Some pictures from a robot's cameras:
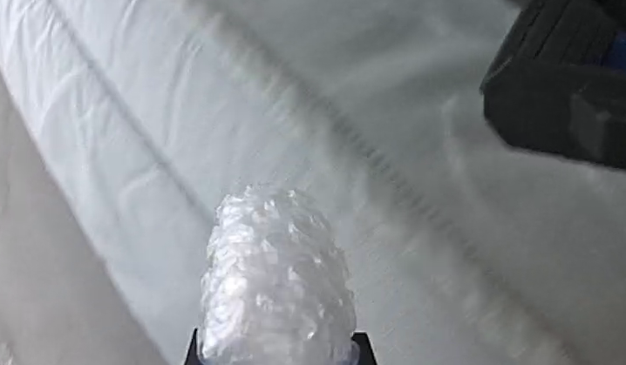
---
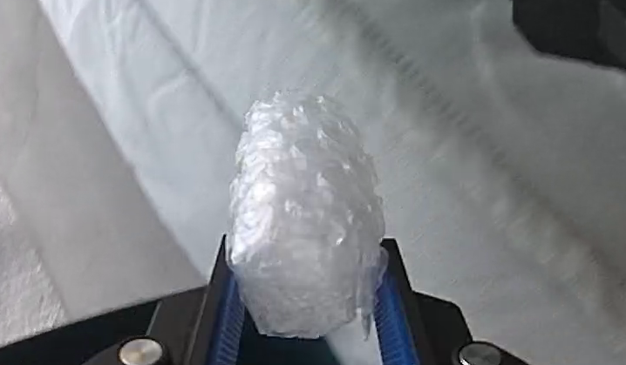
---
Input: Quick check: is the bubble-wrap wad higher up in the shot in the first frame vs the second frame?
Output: no
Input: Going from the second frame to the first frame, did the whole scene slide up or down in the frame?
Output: down
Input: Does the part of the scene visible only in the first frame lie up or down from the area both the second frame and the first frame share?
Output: up
